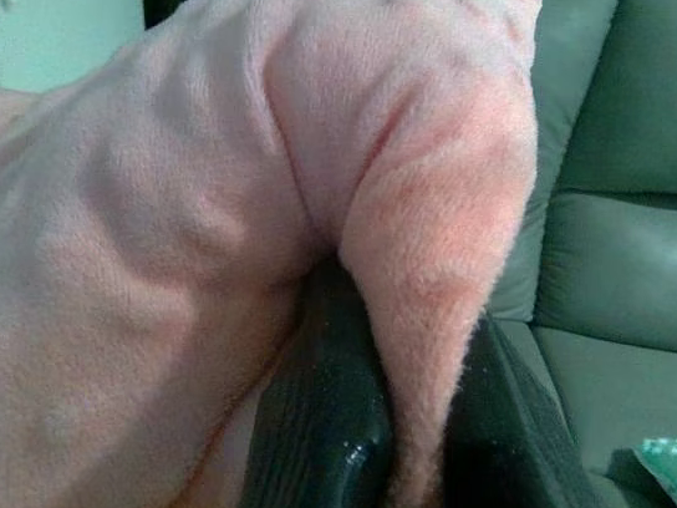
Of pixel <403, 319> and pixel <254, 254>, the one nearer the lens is pixel <403, 319>.
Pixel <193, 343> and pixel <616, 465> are 701 mm apart.
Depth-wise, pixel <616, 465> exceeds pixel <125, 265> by 542 mm.
